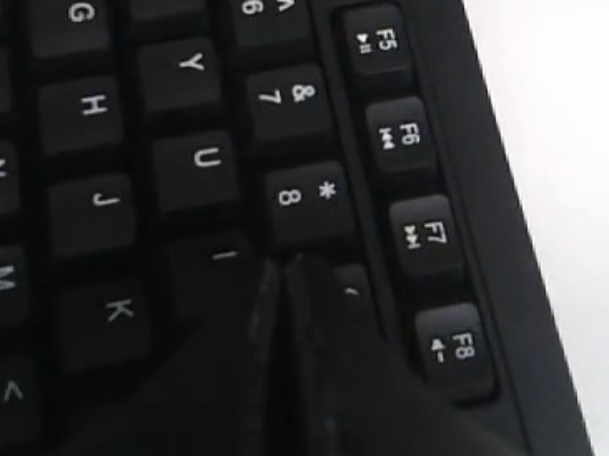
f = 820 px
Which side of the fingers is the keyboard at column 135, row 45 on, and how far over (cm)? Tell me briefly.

Close to 2.7 centimeters to the left.

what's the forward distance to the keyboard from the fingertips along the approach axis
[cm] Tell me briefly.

Roughly 5.2 centimeters ahead of the tips.

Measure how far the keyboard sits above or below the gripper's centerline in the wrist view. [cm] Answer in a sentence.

Jog 3.4 centimeters up.

